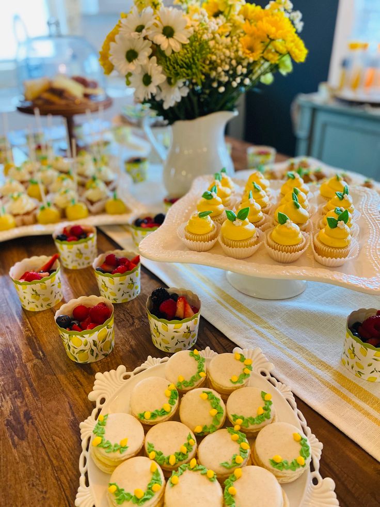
Measured across, the white cupcake liner near (337, 260) comes to 0.05 m.
At full length, the cake stand pedestal near (266, 286) measures close to 0.10 m.
The lemon-print paper cup near (89, 337) has a width of 0.07 m.
Width-wise, the cup of mixed berries near (173, 318) comes in at 0.07 m.
The camera's distance to the white cupcake liner near (337, 260) comes out to 0.64 m.
In reality, the yellow frosted cupcake near (334, 238) is 0.04 m wide.
Looking at the cake stand pedestal near (266, 286) and the lemon-print paper cup near (89, 337), the camera sits closer to the lemon-print paper cup.
